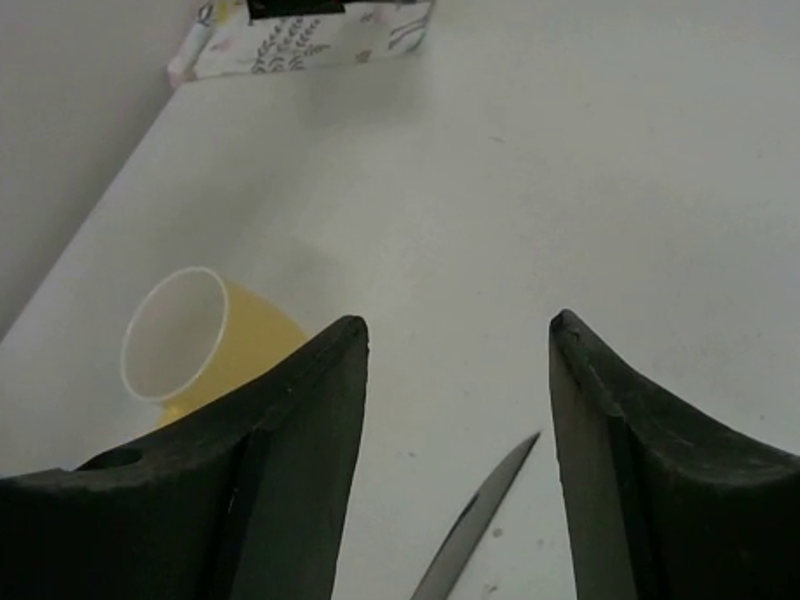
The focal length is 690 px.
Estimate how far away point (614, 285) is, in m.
0.39
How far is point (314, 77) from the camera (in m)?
0.60
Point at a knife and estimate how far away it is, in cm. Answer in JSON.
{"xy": [467, 531], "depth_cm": 36.5}
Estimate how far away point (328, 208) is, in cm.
52.0
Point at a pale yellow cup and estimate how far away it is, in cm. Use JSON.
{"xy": [182, 353], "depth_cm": 42.0}
